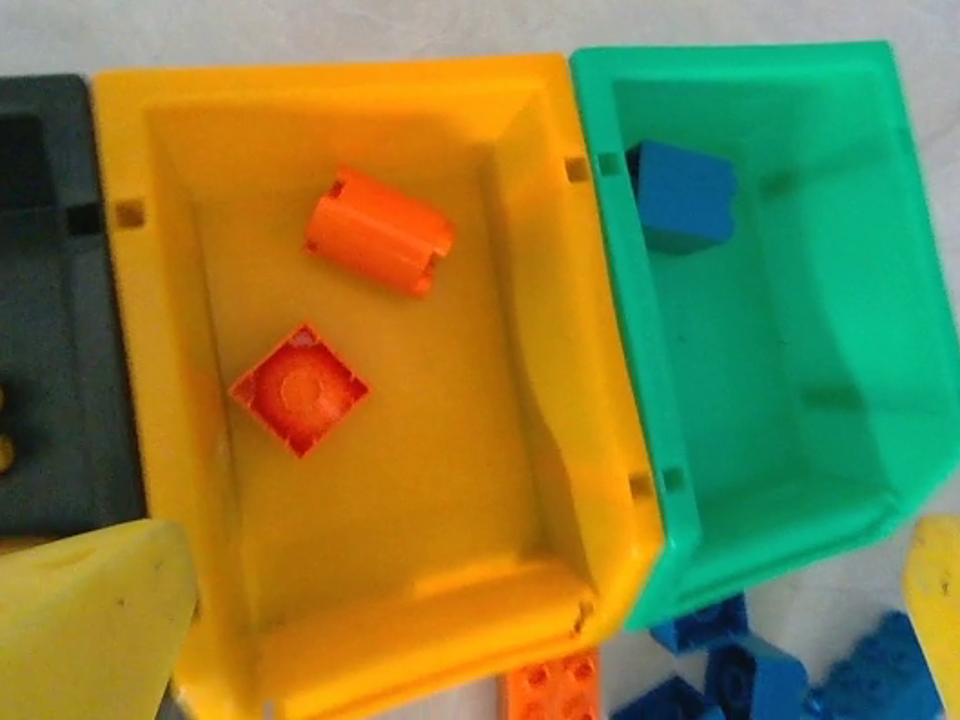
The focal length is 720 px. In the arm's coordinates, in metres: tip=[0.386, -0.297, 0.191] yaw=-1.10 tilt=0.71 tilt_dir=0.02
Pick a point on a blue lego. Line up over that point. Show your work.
Blue lego: pixel (683, 185)
Where the gripper would land: (378, 468)
Gap right in the image ≈ 0.102 m
Gap up in the image ≈ 0.099 m
Image right, in the arm's axes = (cos(yaw), sin(yaw)) = (cos(-1.10), sin(-1.10)) = (0.454, -0.891)
Image up, in the arm's axes = (-sin(yaw), cos(yaw)) = (0.891, 0.454)
Move = gap right · image right + gap up · image up = 0.102 · (0.454, -0.891) + 0.099 · (0.891, 0.454) = (0.135, -0.046) m
New position = tip + move = (0.386, -0.297) + (0.135, -0.046) = (0.521, -0.343) m
Distance to move = √(0.135² + (-0.046)²) = 0.143 m
Lined up before the move (within 0.02 m)? 0.143 ≥ 0.02, so no
